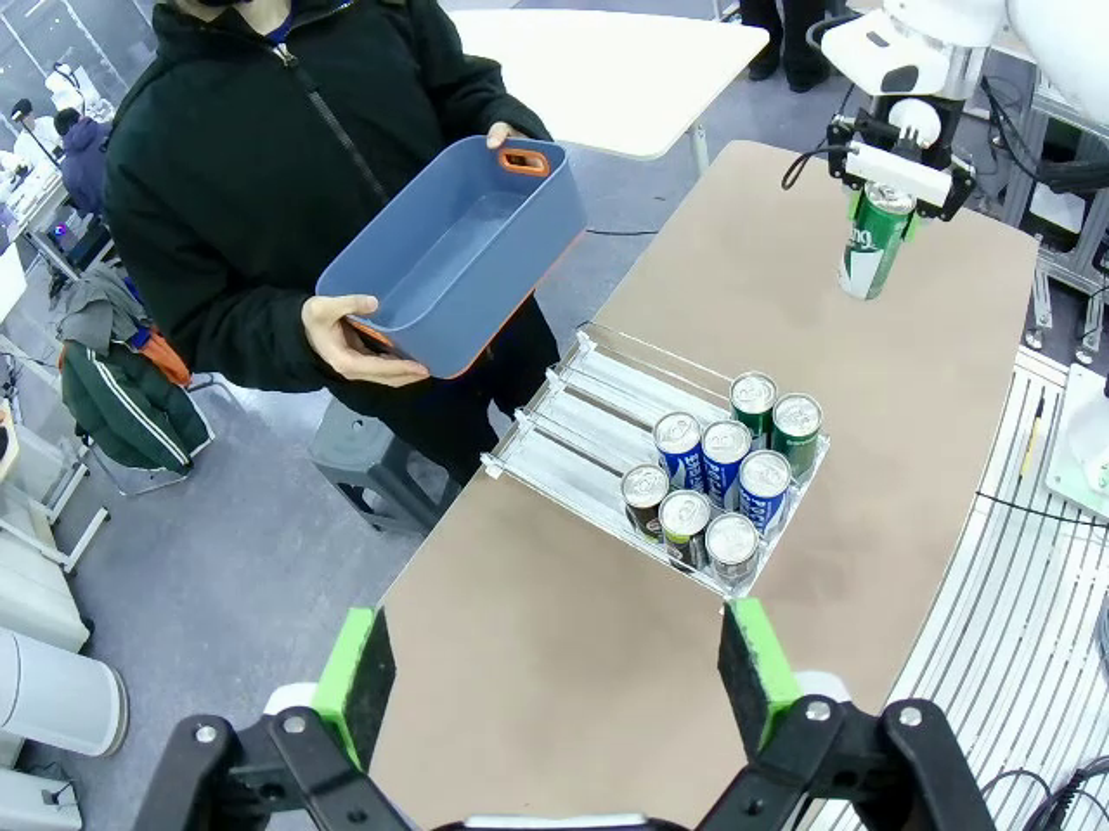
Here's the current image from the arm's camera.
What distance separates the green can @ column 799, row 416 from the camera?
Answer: In this image, the depth of the green can @ column 799, row 416 is roughly 612 millimetres.
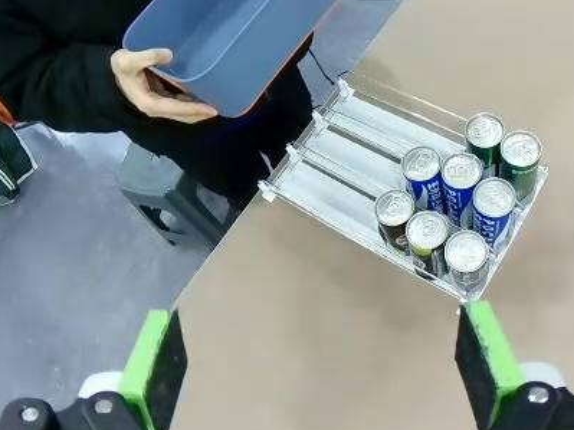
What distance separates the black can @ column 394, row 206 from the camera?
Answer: In this image, the depth of the black can @ column 394, row 206 is roughly 642 millimetres.
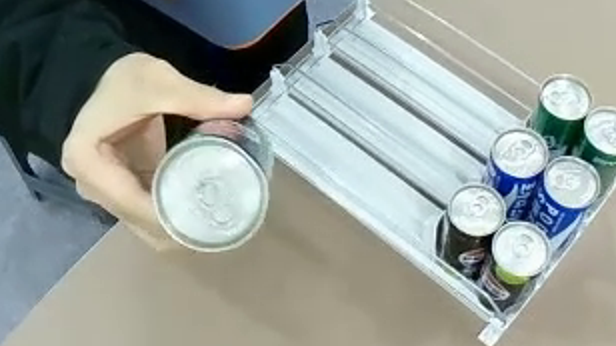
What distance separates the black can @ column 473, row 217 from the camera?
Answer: In this image, the depth of the black can @ column 473, row 217 is roughly 619 millimetres.
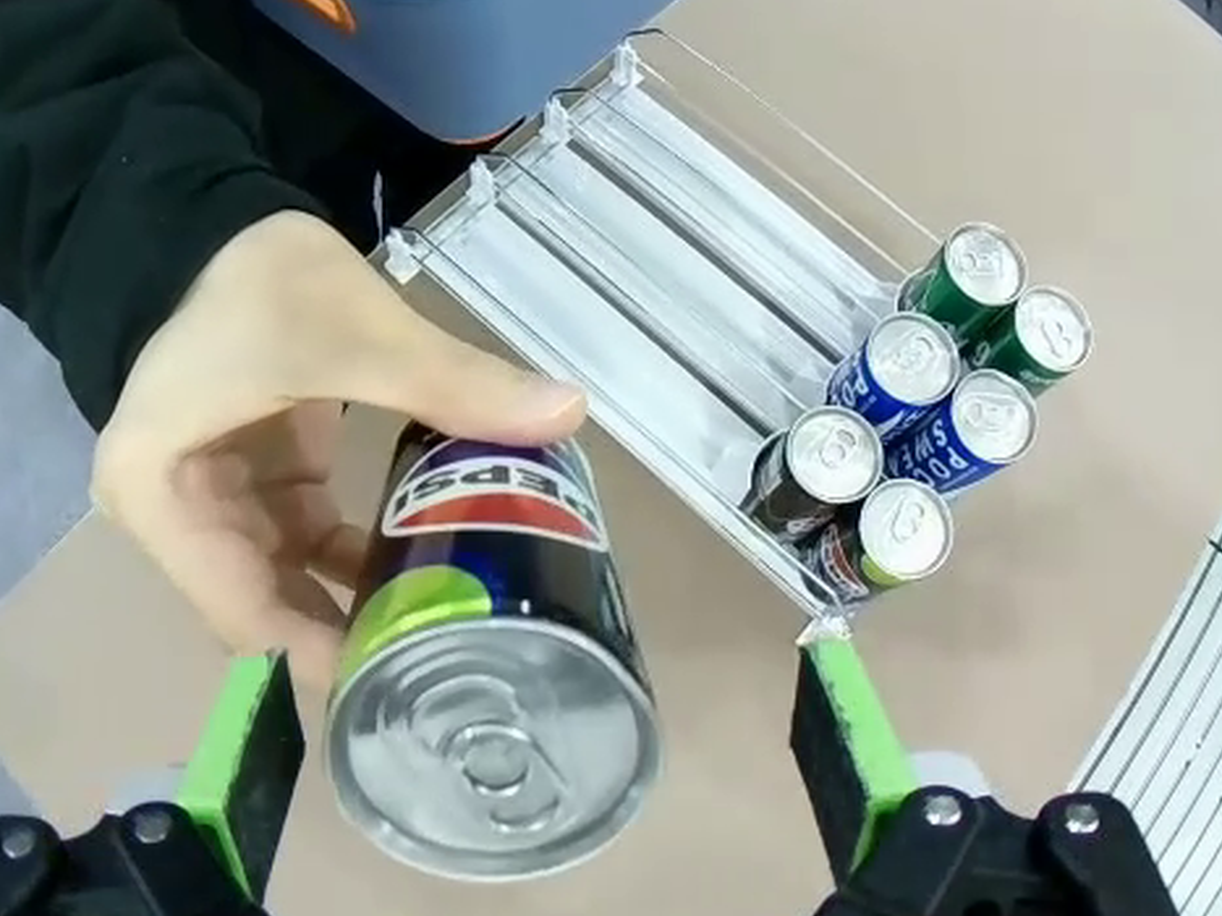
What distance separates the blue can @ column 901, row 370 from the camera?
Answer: In this image, the depth of the blue can @ column 901, row 370 is roughly 465 millimetres.
